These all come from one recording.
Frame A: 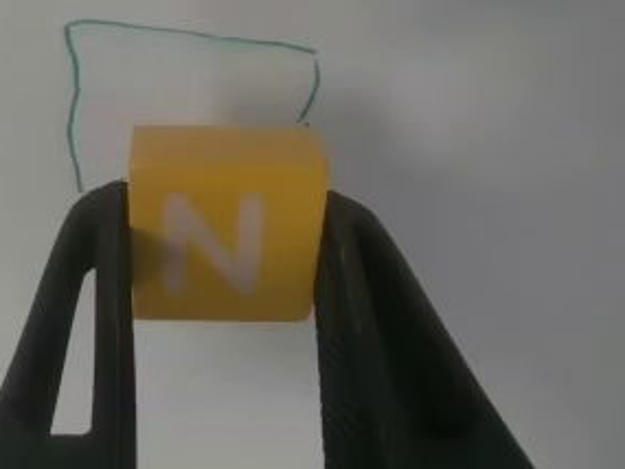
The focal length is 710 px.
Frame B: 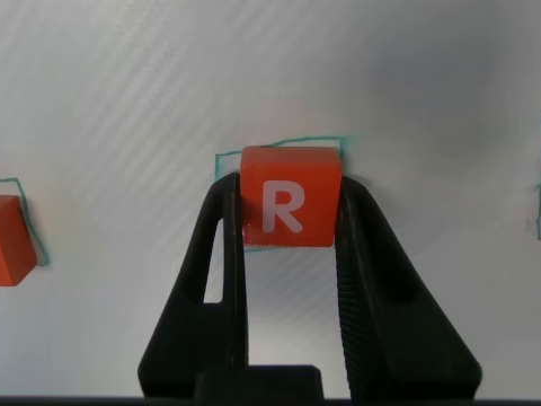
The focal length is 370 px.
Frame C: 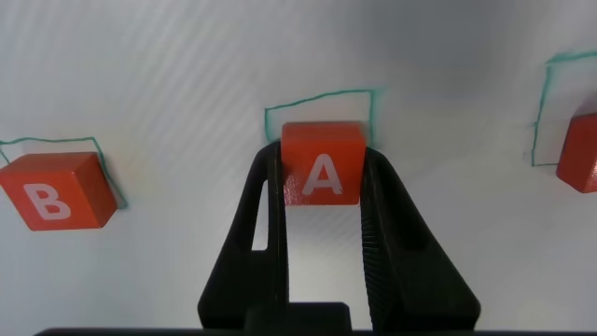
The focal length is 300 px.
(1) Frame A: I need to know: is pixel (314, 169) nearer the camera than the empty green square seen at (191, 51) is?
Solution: Yes
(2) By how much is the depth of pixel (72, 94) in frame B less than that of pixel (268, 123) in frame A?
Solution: 1.5 inches
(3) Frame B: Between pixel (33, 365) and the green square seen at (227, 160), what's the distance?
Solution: 5.3 inches
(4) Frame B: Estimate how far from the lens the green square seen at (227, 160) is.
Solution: 4.7 inches
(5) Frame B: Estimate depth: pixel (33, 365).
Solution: 6.3 inches
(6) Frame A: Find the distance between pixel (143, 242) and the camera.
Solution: 4.3 inches
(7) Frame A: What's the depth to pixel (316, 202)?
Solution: 4.4 inches
